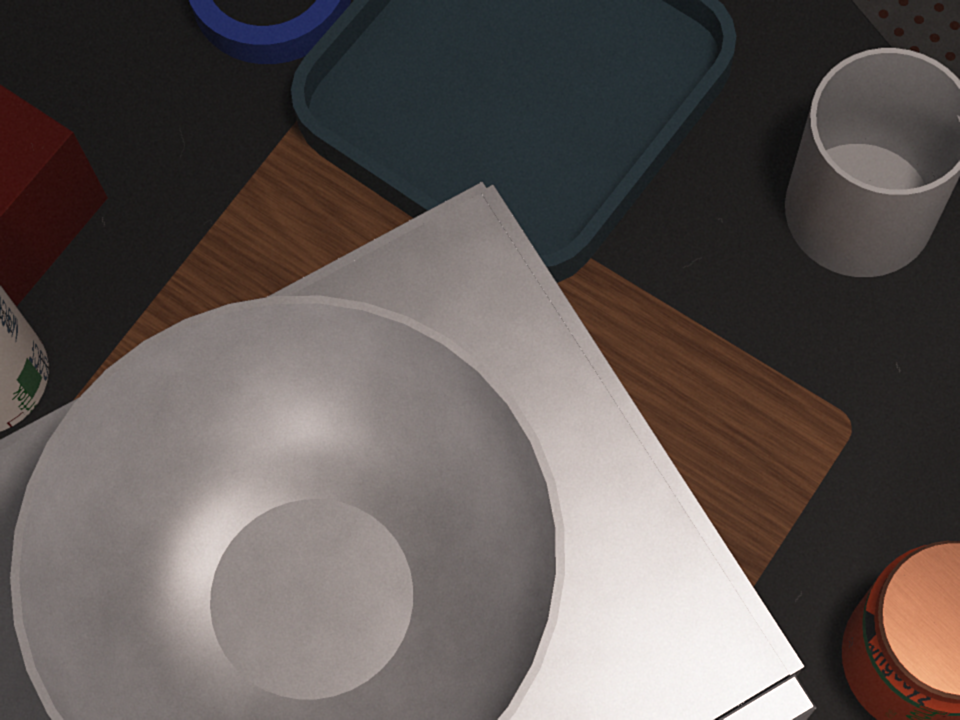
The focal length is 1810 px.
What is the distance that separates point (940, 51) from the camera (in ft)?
7.08

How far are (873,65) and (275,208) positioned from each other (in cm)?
36.3

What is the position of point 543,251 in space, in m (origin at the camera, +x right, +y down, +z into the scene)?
(0.038, -0.065, 1.079)

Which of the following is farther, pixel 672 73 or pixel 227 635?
pixel 672 73

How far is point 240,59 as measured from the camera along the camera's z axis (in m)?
1.14

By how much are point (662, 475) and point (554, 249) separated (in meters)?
0.42

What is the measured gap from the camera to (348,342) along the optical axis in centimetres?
64.8

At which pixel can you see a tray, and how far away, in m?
(515,104), 1.114 m

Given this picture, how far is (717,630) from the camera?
65.8cm

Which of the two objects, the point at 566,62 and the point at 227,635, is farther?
the point at 566,62

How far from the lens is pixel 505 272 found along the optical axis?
0.71 metres

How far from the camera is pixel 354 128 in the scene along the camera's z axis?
3.649ft

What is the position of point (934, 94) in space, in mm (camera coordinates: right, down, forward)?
(255, -149, 1013)

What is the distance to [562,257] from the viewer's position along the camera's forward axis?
1.05 metres

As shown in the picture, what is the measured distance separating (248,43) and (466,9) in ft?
0.46

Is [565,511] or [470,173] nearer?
[565,511]

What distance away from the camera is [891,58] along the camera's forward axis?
3.281 feet

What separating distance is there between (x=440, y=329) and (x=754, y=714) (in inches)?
7.39
